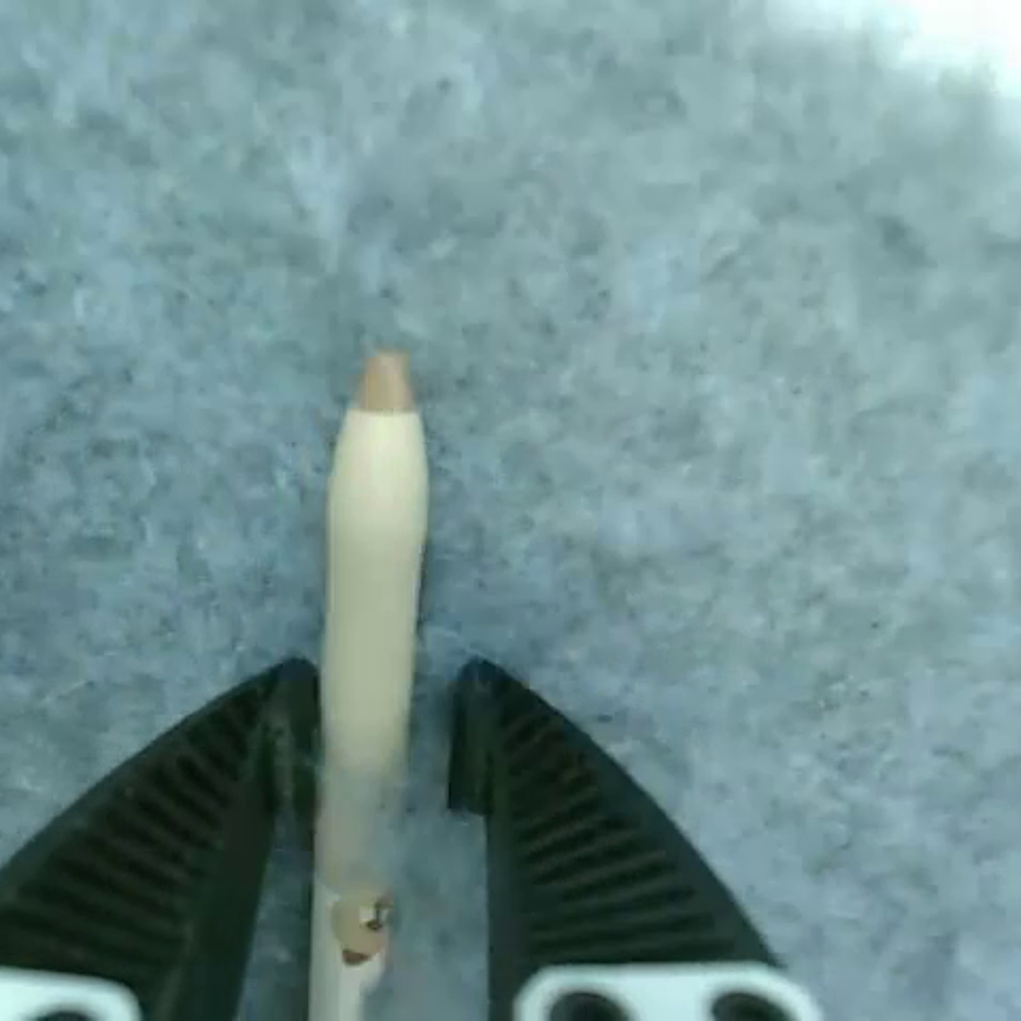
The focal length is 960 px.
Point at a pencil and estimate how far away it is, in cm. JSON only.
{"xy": [379, 534], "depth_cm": 9.9}
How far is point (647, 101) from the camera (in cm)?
9.3
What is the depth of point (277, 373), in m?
0.104
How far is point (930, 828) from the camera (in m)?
0.127
